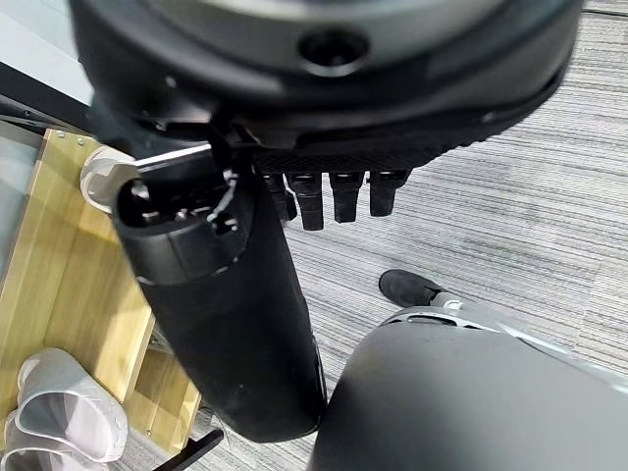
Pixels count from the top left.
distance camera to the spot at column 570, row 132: 51 centimeters.
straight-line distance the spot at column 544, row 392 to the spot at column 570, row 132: 56 centimeters.
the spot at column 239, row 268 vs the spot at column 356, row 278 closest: The spot at column 239, row 268.
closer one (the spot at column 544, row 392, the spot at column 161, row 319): The spot at column 161, row 319.
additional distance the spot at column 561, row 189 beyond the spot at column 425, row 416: 44 centimeters.
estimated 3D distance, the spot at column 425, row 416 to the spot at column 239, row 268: 5 centimeters.
